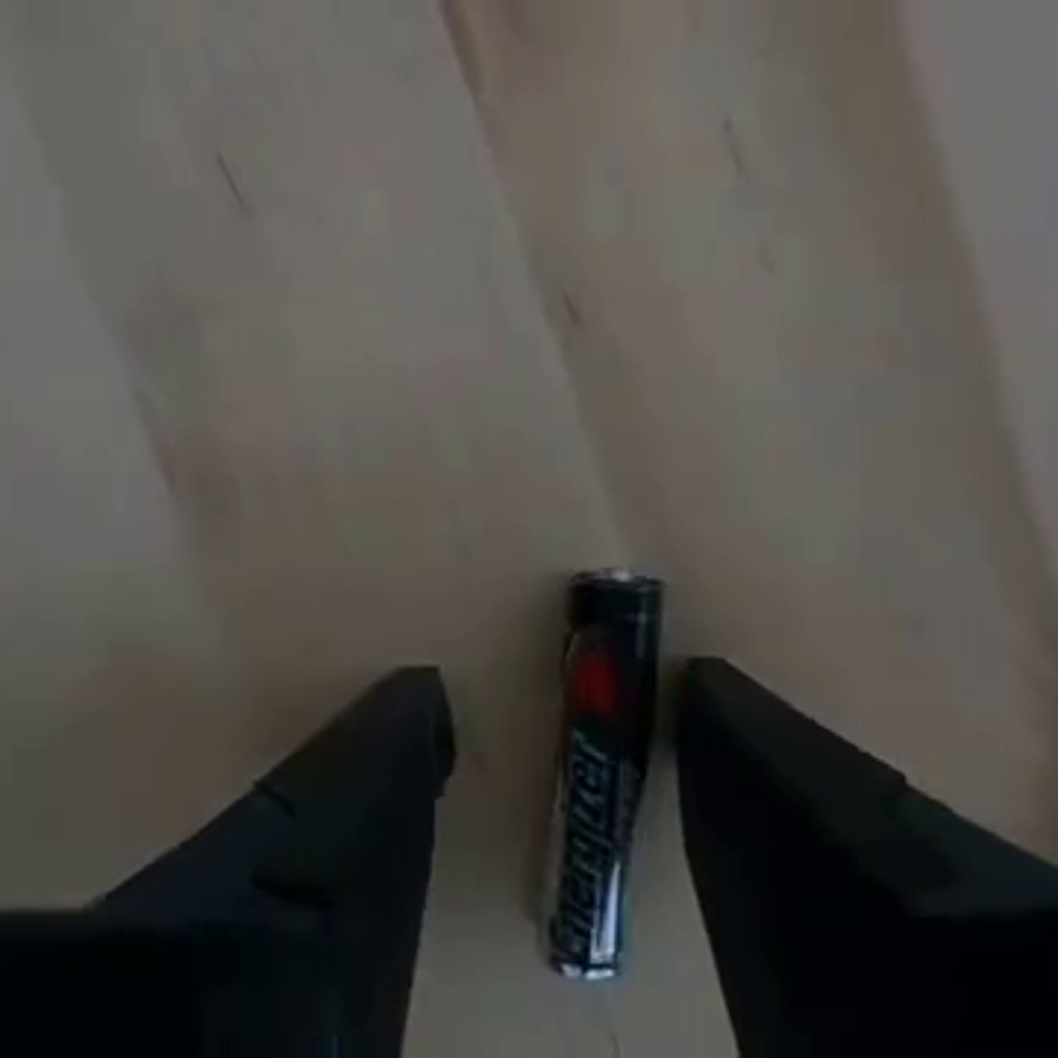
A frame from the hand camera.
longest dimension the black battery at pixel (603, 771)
0.040 meters
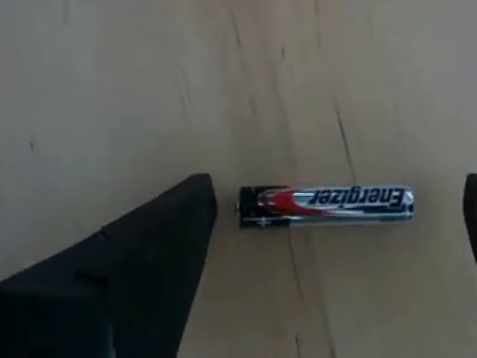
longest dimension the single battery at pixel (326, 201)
0.043 meters
